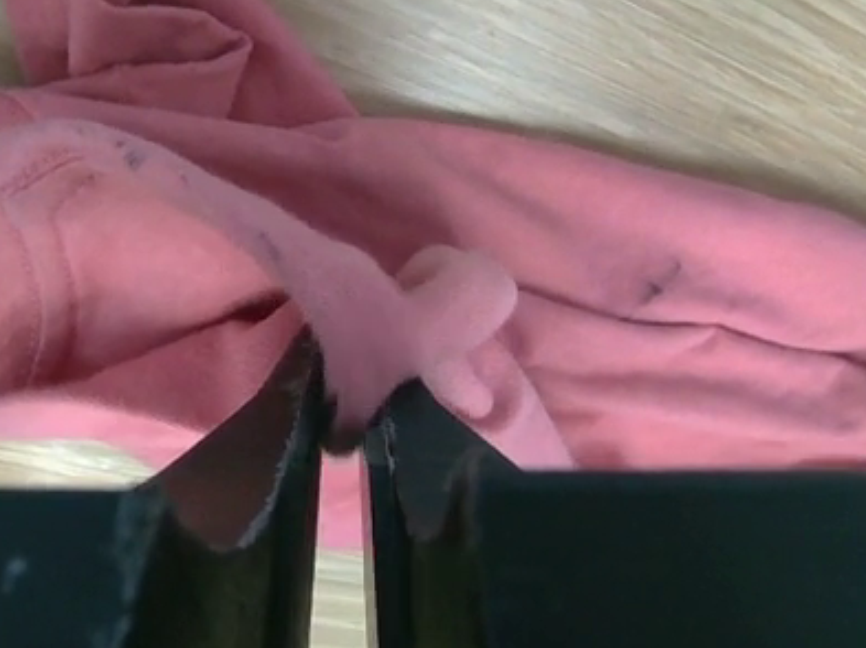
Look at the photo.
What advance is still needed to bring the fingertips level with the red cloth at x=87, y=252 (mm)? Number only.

54

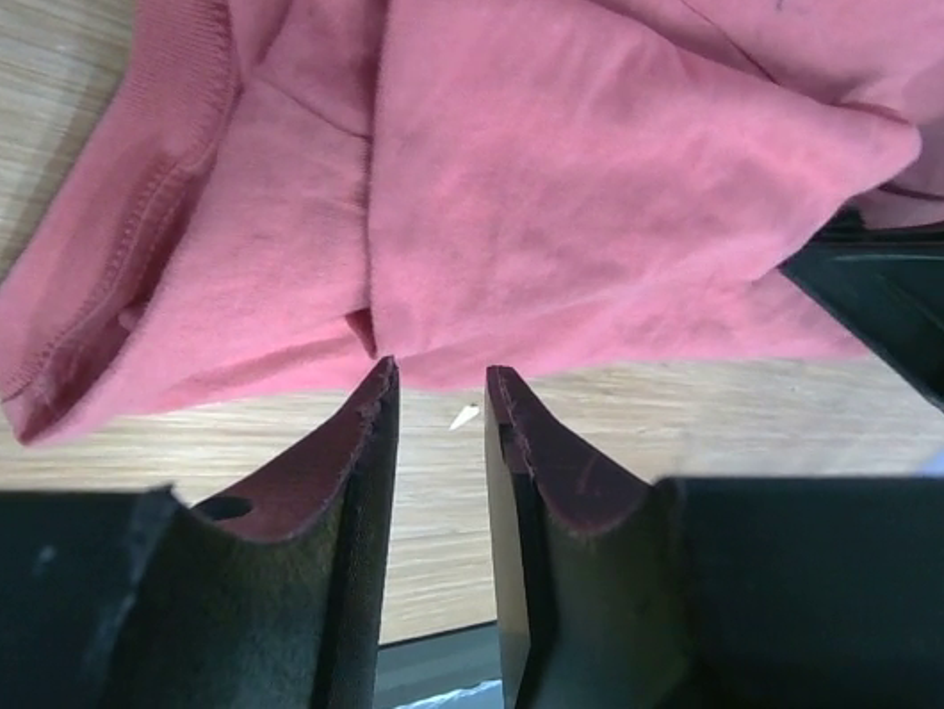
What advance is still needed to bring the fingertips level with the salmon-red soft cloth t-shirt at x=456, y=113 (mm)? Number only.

55

